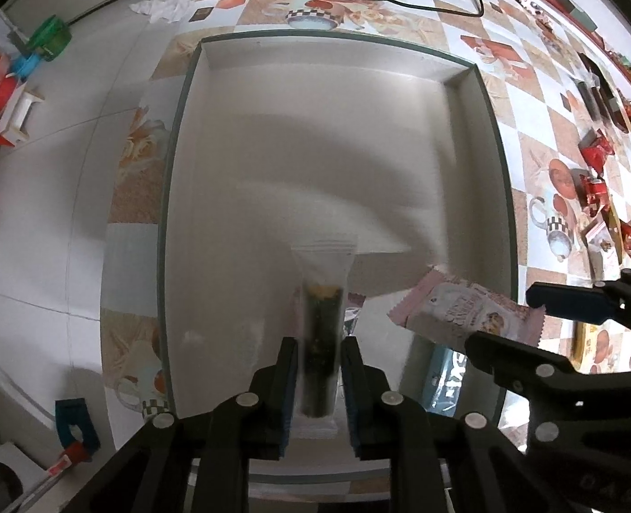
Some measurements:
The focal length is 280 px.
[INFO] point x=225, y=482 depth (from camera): 4.3 centimeters
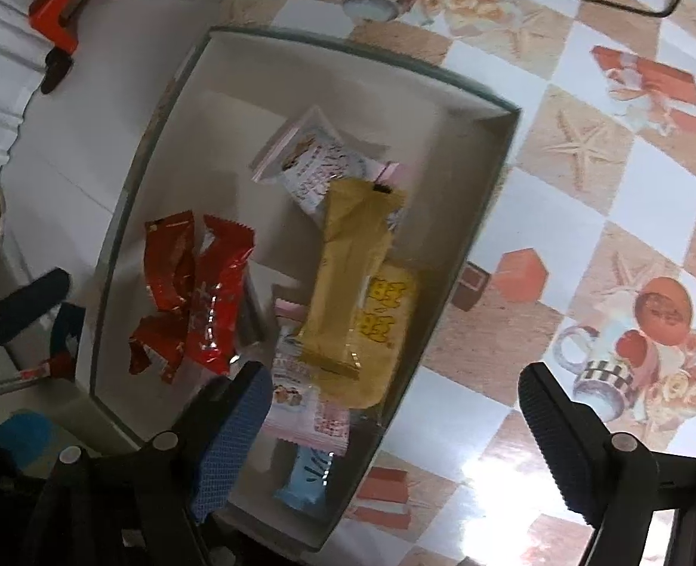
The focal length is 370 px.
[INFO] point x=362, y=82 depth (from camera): 20.5 centimeters
